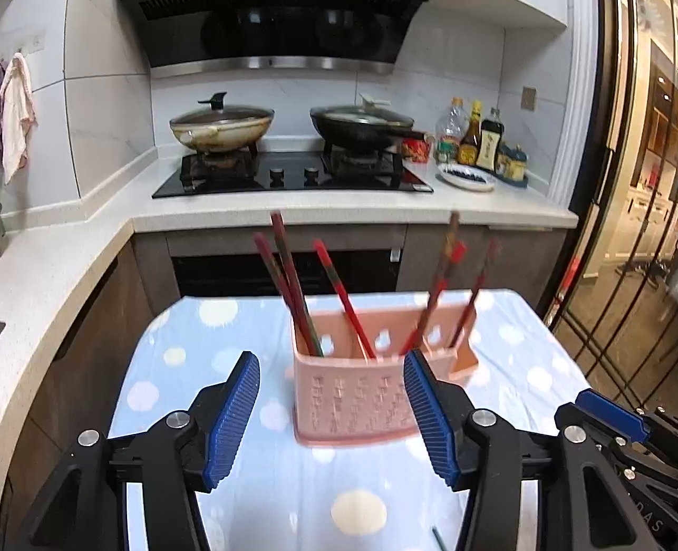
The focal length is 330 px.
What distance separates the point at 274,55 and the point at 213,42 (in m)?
0.218

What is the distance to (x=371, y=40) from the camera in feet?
2.935

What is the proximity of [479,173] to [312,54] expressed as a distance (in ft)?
2.311

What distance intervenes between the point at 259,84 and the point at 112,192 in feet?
2.145

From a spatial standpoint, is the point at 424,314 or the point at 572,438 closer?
the point at 572,438

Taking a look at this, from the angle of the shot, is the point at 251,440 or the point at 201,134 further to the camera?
the point at 201,134

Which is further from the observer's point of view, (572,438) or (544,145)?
(544,145)

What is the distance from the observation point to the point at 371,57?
962 mm

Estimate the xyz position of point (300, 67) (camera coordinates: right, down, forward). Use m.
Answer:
(-0.130, -0.732, 0.972)

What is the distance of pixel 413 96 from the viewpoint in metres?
1.137

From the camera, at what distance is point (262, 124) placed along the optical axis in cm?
82.3

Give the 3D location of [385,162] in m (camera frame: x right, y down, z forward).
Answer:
(0.150, -0.359, 0.985)

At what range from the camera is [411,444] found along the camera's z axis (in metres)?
0.328

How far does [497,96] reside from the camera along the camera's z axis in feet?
3.840

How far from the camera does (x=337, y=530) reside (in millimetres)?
240

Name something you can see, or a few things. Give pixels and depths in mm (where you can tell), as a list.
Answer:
- blue dotted cloth [181, 366]: 387 mm
- green chopstick [441, 543]
- pink perforated utensil holder [355, 402]: 279 mm
- plate [467, 176]: 967 mm
- white L-shaped counter [38, 270]

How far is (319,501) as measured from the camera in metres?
0.266

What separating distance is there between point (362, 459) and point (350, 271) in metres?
0.576
